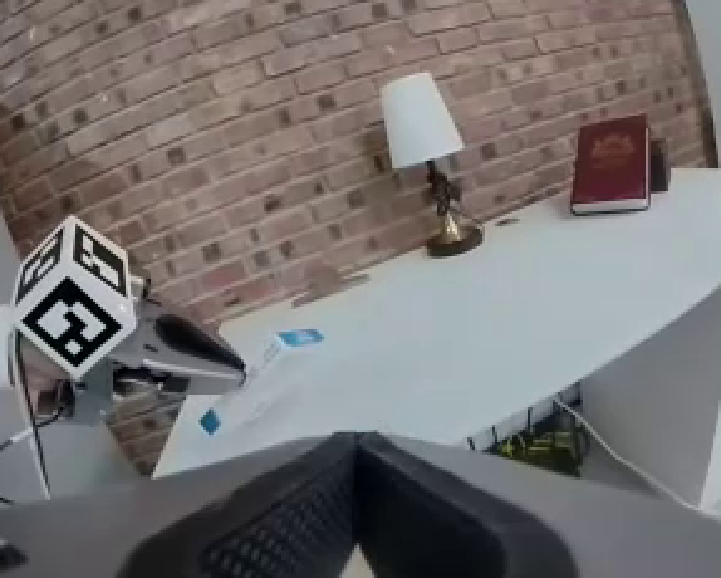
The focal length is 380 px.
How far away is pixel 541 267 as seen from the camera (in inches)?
23.32

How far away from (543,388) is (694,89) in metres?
1.423

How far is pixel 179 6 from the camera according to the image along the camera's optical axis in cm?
66.5

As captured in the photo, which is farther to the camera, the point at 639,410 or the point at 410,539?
the point at 639,410

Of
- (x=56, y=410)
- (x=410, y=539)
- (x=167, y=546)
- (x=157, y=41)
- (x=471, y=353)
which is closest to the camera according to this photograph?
(x=167, y=546)

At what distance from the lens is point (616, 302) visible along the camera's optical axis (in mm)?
424

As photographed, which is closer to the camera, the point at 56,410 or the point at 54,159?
the point at 56,410

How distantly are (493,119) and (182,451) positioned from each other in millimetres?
955

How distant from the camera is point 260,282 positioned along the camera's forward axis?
875 mm

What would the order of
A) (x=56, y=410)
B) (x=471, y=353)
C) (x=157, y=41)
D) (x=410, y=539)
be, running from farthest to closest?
(x=157, y=41), (x=471, y=353), (x=56, y=410), (x=410, y=539)

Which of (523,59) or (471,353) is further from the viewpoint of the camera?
(523,59)

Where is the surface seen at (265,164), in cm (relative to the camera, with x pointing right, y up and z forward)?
(-21.5, 27.7, 80.4)

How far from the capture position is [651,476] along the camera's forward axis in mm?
769

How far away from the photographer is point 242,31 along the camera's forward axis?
0.709 meters

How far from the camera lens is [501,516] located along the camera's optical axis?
0.214 feet

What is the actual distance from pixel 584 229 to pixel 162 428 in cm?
110.4

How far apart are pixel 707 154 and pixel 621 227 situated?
99.5 cm

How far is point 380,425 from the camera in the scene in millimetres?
396

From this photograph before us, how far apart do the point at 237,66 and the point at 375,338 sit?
656mm

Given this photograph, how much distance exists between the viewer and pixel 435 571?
7.5 cm

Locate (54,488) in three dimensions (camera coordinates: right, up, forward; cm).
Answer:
(-57.2, -39.1, 56.6)

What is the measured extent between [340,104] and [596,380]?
95.3 cm

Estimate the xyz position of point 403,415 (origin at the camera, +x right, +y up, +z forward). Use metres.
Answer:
(0.045, -0.136, 0.398)
